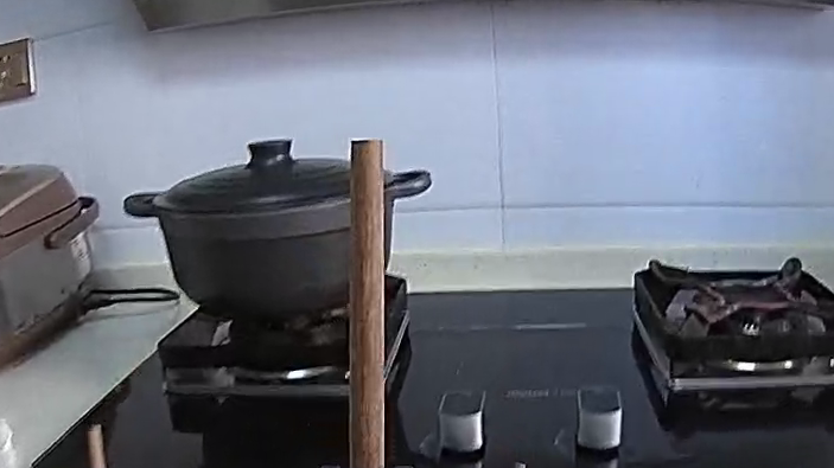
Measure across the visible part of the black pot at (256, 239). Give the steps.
True span ~ 13.8 cm
Edge pixels: (237, 167), (237, 318)
Span in pixels = 318 - 167 = 151 px
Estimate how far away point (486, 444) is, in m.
0.544
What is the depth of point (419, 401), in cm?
62.8
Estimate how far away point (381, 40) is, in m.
0.894
